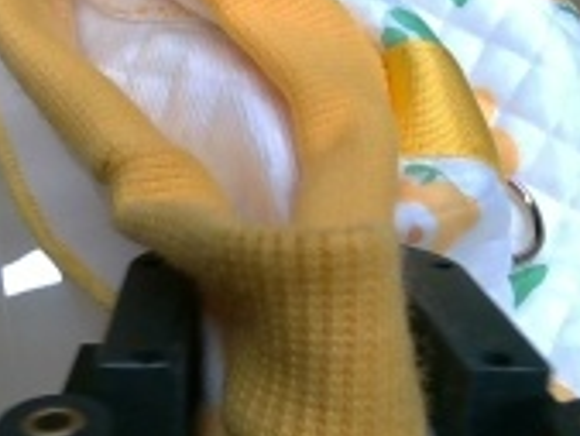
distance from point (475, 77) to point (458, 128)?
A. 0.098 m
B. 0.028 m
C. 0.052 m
C. 0.052 m
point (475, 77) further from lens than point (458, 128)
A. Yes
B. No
A. Yes
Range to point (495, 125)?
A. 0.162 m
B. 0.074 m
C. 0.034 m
A. 0.162 m
